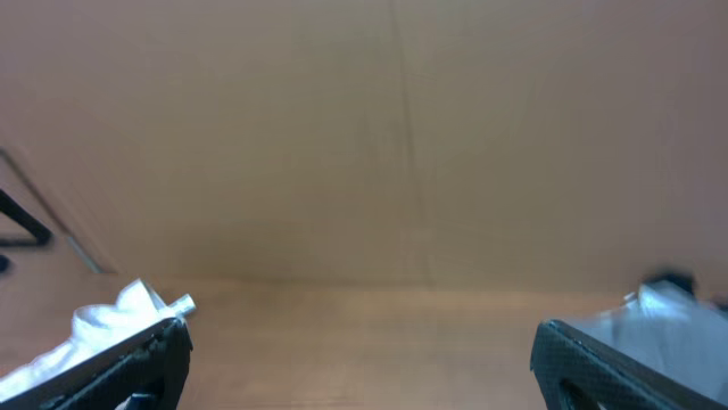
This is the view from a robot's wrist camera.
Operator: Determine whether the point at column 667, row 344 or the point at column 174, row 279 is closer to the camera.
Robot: the point at column 667, row 344
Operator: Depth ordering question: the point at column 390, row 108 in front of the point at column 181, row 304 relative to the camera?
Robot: yes
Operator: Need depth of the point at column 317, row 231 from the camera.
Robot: ~0.720 m
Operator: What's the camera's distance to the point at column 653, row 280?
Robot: ~0.582 m
